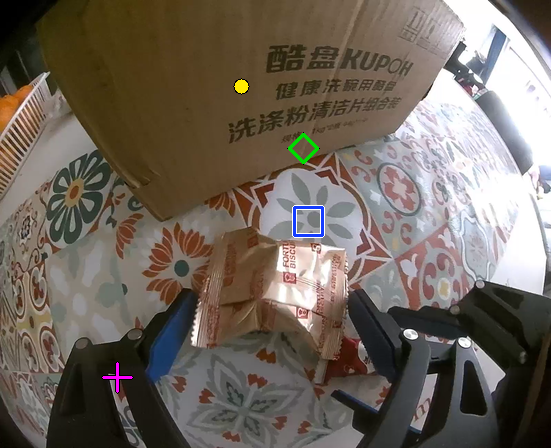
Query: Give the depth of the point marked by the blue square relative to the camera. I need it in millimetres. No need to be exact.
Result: Around 141 millimetres
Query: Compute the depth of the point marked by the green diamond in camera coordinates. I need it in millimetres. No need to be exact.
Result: Around 131 millimetres
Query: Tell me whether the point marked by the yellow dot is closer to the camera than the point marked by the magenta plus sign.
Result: Yes
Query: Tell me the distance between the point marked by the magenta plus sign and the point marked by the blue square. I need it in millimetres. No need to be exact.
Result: Around 177 millimetres
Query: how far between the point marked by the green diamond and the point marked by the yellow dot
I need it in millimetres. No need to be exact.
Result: Around 74 millimetres
